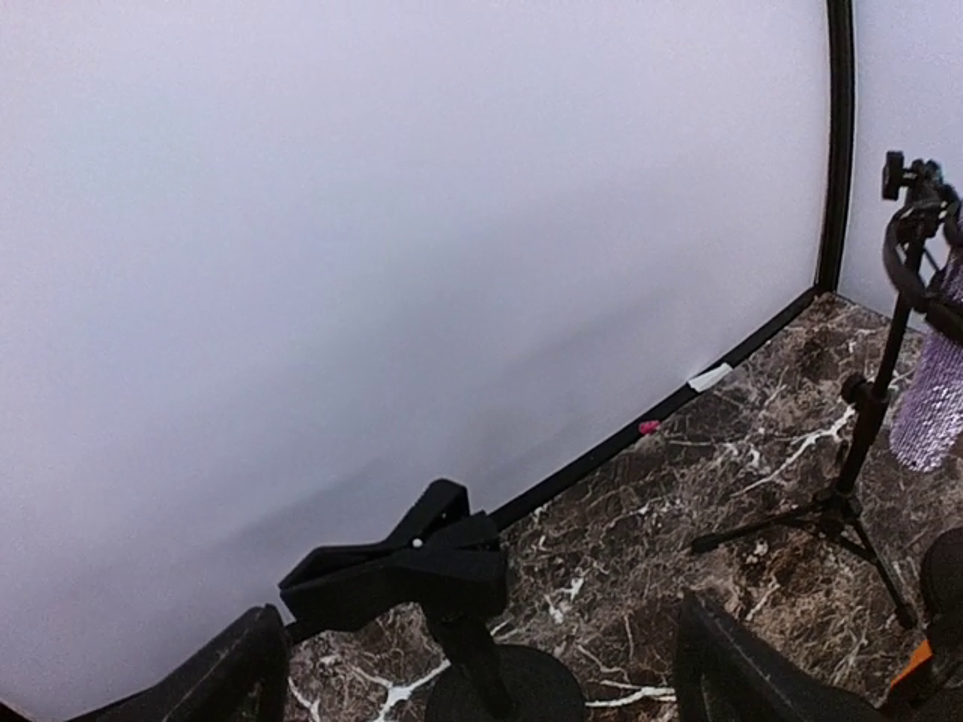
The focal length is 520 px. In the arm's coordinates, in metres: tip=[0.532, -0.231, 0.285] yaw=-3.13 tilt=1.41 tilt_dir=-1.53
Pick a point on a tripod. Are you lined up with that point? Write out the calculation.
Tripod: at (843, 497)
Where the gripper would land, going straight down: below the picture
Gap right in the picture: about 0.239 m
Gap up in the picture: about 0.152 m
Picture right, in the arm's axes = (cos(yaw), sin(yaw)) = (cos(-3.13), sin(-3.13)) = (-1.000, -0.012)
Picture up, in the arm's axes = (-sin(yaw), cos(yaw)) = (0.012, -1.000)
Move = gap right * picture right + gap up * picture up = 0.239 * (-1.000, -0.012) + 0.152 * (0.012, -1.000) = (-0.237, -0.155) m
New position = tip + move = (0.532, -0.231) + (-0.237, -0.155) = (0.295, -0.386) m
Distance to move = sqrt((-0.237)^2 + (-0.155)^2) = 0.283 m
Lined up (within 0.02 m)? 0.283 >= 0.02, so no
